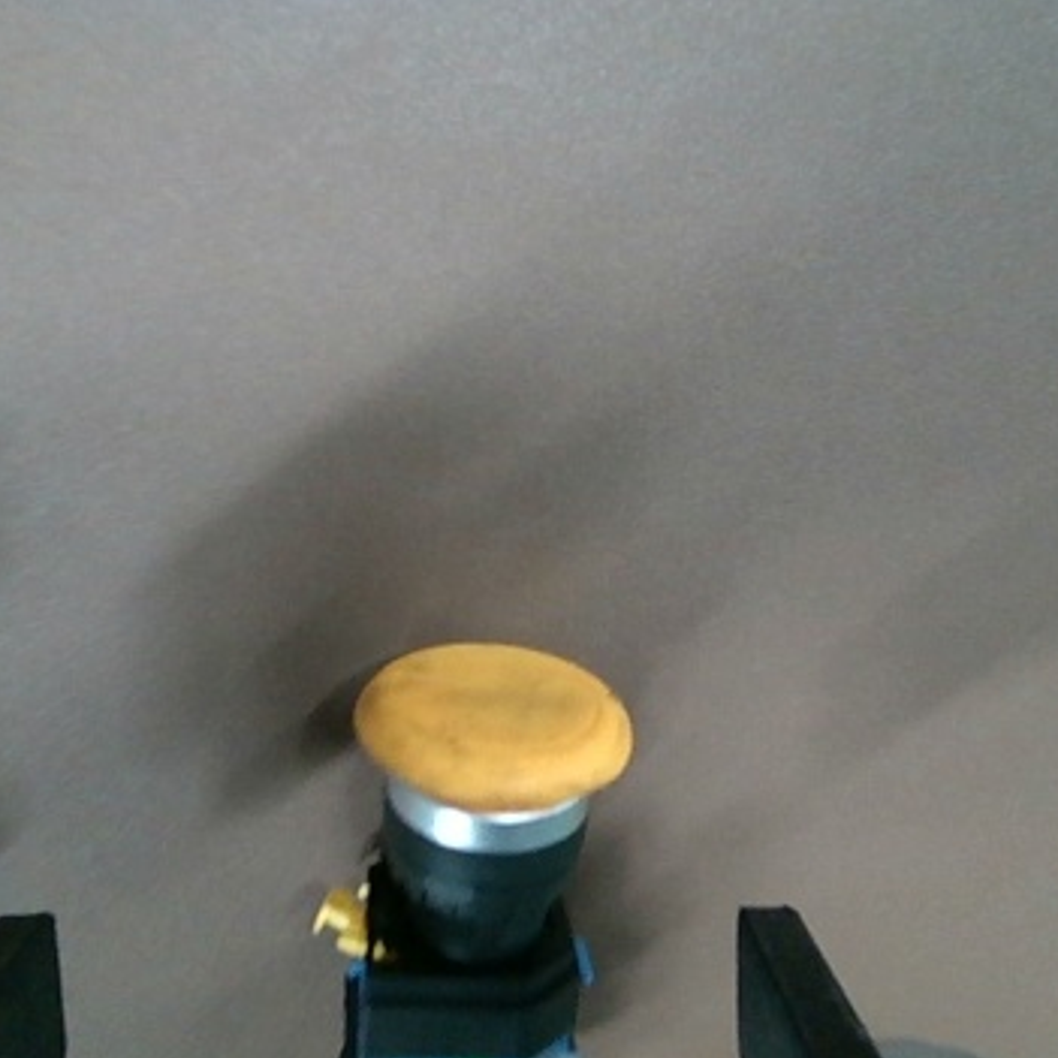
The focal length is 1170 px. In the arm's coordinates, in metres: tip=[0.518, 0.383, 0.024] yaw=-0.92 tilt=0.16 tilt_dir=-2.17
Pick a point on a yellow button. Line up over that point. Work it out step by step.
Yellow button: pixel (477, 938)
Where the gripper would land: (400, 911)
Offset right in the image ≈ 0.011 m
Offset up in the image ≈ -0.003 m
Image right, in the arm's axes = (cos(yaw), sin(yaw)) = (cos(-0.92), sin(-0.92)) = (0.606, -0.796)
Image up, in the arm's axes = (-sin(yaw), cos(yaw)) = (0.796, 0.606)
Move = offset right × image right + offset up × image up = 0.011 × (0.606, -0.796) + (-0.003) × (0.796, 0.606) = (0.004, -0.011) m
Goal = tip + move = (0.518, 0.383) + (0.004, -0.011) = (0.522, 0.372) m
Distance to move = √(0.004² + (-0.011)²) = 0.012 m
Lined up to begin with (within 0.02 m)? 0.012 < 0.02, so yes
